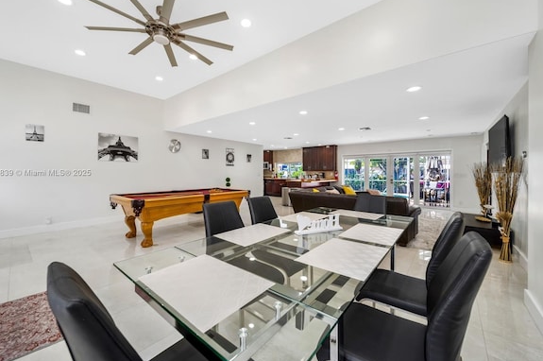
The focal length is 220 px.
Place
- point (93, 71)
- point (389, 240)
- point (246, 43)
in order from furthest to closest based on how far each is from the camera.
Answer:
point (93, 71)
point (246, 43)
point (389, 240)

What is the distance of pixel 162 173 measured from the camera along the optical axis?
6.26 meters

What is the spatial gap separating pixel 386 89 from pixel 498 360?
2889 mm

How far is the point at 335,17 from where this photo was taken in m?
2.73

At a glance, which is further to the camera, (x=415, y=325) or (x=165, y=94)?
(x=165, y=94)

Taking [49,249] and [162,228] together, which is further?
[162,228]

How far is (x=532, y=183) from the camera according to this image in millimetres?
2057

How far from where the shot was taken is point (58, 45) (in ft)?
11.3

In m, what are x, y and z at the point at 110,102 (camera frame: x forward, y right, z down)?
(5.20, -3.79, -1.84)

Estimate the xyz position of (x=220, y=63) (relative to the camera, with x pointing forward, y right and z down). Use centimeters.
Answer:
(390, -90, -207)

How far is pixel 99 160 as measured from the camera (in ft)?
16.9

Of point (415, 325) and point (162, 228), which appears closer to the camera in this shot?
point (415, 325)

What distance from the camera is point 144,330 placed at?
187cm

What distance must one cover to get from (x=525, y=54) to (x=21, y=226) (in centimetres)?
775

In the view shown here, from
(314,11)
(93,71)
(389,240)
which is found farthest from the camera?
(93,71)

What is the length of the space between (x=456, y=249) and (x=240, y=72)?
398cm

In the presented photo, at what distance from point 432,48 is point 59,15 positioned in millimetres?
4403

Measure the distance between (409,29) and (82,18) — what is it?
12.9ft

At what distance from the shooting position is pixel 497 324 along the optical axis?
193 centimetres

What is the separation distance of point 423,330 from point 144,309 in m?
2.19

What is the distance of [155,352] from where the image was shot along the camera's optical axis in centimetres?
165

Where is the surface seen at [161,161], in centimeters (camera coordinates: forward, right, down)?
(625, -306, -55)

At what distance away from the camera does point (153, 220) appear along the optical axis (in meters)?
3.79
